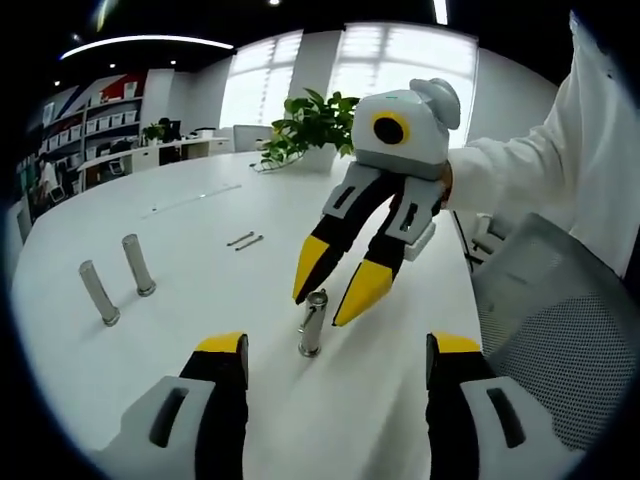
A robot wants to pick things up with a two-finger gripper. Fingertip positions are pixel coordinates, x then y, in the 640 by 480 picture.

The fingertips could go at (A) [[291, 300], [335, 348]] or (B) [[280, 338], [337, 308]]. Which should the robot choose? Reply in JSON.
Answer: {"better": "B", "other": "blocked"}

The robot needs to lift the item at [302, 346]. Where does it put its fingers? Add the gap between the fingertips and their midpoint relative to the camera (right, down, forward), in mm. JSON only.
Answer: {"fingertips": [[286, 339], [337, 312]], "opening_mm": 49, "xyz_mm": [-14, 62, 147]}

